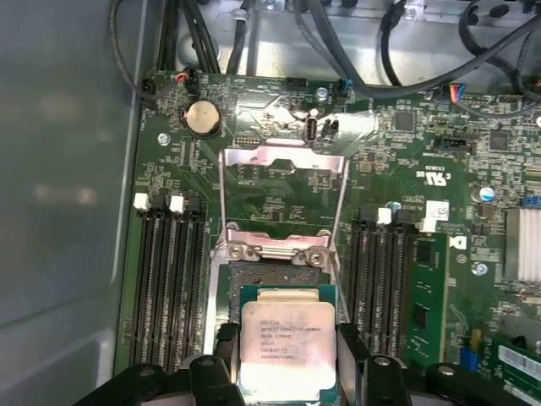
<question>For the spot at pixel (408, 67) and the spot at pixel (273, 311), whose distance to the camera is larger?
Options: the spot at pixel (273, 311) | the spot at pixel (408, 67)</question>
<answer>the spot at pixel (408, 67)</answer>
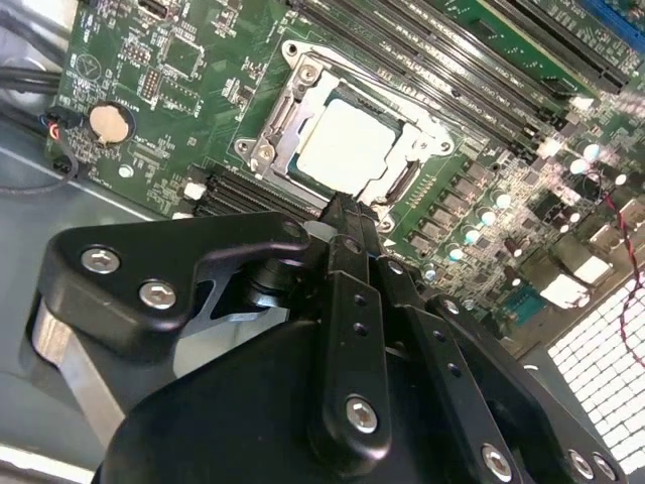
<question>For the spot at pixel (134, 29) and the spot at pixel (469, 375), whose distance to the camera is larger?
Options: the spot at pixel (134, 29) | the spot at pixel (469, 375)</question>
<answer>the spot at pixel (134, 29)</answer>
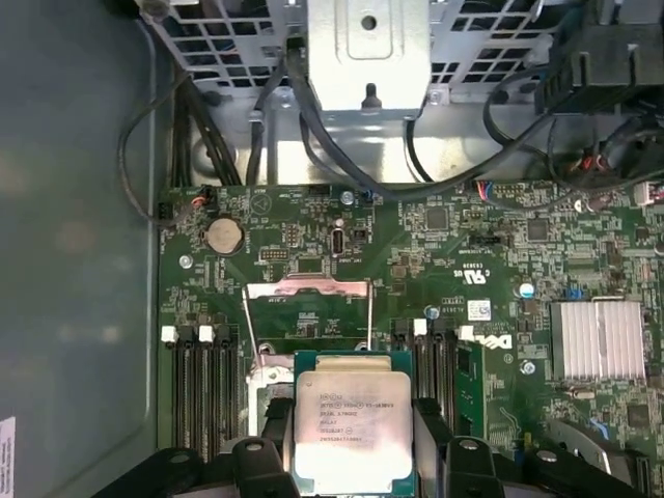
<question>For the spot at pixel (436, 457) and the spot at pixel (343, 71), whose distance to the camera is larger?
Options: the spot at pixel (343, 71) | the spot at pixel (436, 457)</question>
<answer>the spot at pixel (343, 71)</answer>
